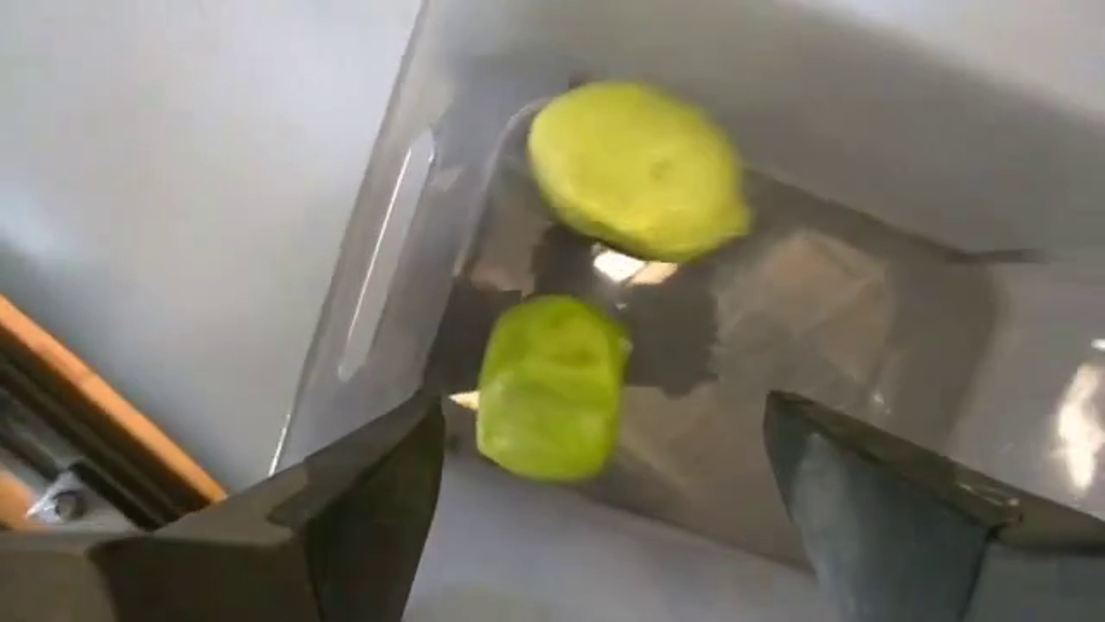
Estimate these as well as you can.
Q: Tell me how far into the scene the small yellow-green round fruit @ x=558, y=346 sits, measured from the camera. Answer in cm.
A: 13.1 centimetres
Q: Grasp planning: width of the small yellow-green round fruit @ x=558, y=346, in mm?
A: 34 millimetres
